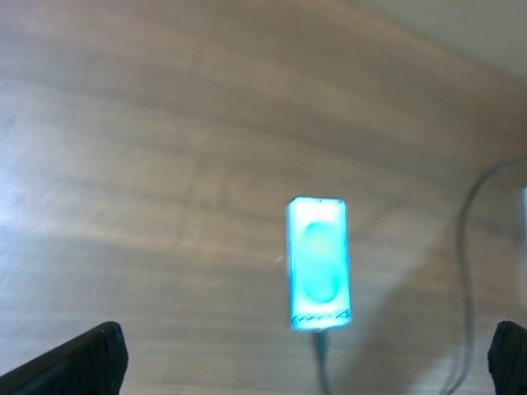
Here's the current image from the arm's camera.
how far left or right do the fingers have to go to be in line with the phone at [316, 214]
Measure in cm. Answer: right by 0.6
Determine if the end effector, advanced 40 centimeters along its pointing direction, would still be short of the phone. Answer: no
